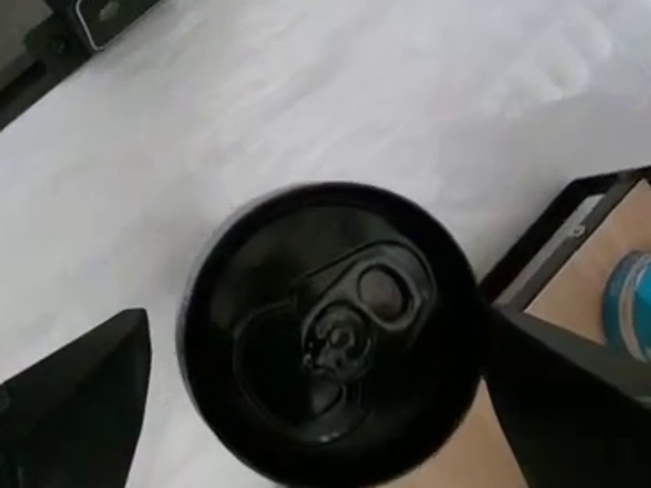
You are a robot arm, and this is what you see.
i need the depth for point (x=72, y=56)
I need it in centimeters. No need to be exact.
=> 23
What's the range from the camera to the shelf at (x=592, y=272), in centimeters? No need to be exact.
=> 24
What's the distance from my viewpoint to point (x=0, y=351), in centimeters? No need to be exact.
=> 23
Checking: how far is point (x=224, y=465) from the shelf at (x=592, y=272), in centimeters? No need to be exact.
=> 17
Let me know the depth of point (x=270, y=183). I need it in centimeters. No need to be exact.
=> 26
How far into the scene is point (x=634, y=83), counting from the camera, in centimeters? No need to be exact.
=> 30
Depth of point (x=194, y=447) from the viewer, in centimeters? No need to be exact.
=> 25
